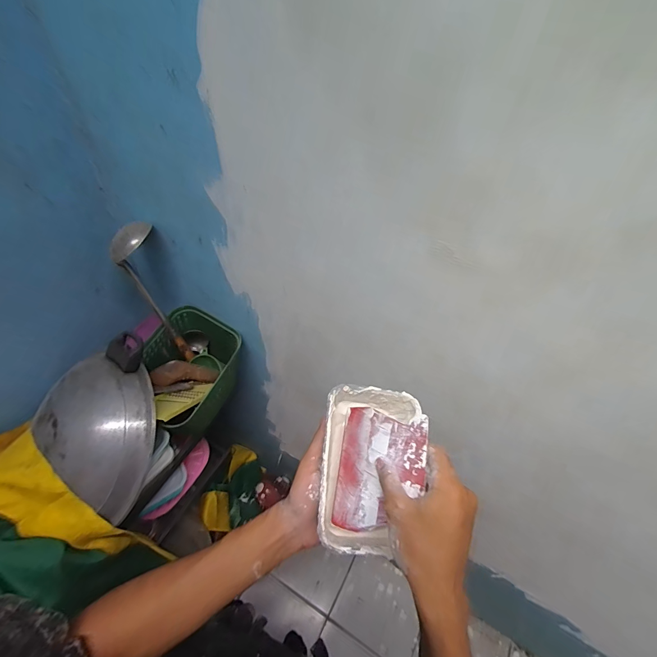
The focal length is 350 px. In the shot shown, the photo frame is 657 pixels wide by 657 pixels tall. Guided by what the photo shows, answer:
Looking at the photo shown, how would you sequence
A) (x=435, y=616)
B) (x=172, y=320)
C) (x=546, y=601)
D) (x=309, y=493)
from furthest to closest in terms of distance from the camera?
(x=546, y=601) → (x=172, y=320) → (x=309, y=493) → (x=435, y=616)

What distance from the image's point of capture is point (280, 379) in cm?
78.2

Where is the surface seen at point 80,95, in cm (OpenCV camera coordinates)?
(-36.8, -34.6, 51.9)

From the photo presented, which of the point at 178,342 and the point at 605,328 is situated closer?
the point at 605,328

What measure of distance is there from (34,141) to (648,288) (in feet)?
2.548

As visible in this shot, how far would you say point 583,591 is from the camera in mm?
832

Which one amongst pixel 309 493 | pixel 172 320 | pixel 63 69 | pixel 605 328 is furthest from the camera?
pixel 172 320

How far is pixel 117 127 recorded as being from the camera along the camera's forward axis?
0.581m

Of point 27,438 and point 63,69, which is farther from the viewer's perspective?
point 27,438

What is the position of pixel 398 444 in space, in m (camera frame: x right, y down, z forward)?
(0.072, 0.120, 0.362)

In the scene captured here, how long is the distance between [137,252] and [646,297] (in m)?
0.744

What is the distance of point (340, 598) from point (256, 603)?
0.282 metres

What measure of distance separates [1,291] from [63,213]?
14.8cm

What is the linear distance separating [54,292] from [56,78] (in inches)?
12.94

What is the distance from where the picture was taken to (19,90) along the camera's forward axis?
1.577 feet

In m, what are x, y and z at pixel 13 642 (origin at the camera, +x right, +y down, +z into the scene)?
(-0.249, 0.249, 0.277)

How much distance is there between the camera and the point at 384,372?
20.83 inches

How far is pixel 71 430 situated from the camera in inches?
20.94

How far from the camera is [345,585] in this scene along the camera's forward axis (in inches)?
48.33

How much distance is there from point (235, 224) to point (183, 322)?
1.074ft

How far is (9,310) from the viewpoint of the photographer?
1.817 ft

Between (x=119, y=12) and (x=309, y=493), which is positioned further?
(x=119, y=12)

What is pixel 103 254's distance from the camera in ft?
2.213
